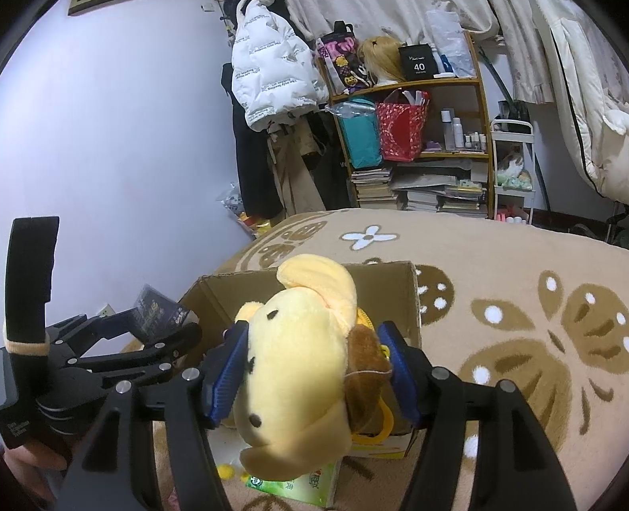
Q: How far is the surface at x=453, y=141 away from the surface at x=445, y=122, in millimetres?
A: It's about 99 mm.
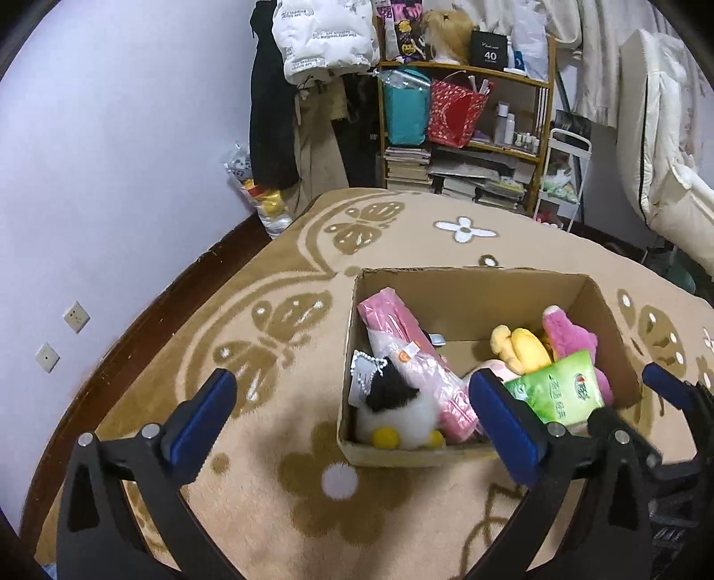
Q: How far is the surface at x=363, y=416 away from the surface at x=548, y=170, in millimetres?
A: It's about 1231 mm.
